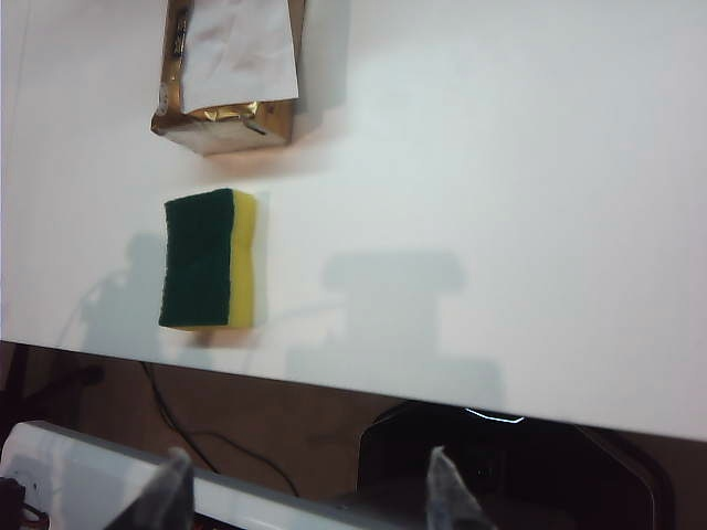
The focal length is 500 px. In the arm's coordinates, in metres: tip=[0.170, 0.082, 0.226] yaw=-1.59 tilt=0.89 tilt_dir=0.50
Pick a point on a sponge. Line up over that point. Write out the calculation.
Sponge: pixel (210, 261)
Where the gripper would land: (550, 400)
Error right in the image ≈ -0.228 m
Error up in the image ≈ 0.088 m
Image right, in the arm's axes = (cos(yaw), sin(yaw)) = (cos(-1.59), sin(-1.59)) = (-0.019, -1.000)
Image up, in the arm's axes = (-sin(yaw), cos(yaw)) = (1.000, -0.019)
Move = error right × image right + error up × image up = -0.228 × (-0.019, -1.000) + 0.088 × (1.000, -0.019) = (0.092, 0.226) m
New position = tip + move = (0.170, 0.082) + (0.092, 0.226) = (0.262, 0.308) m
Length of the move = √(0.092² + 0.226²) = 0.244 m
Lined up already (within 0.02 m)? 0.244 ≥ 0.02, so no
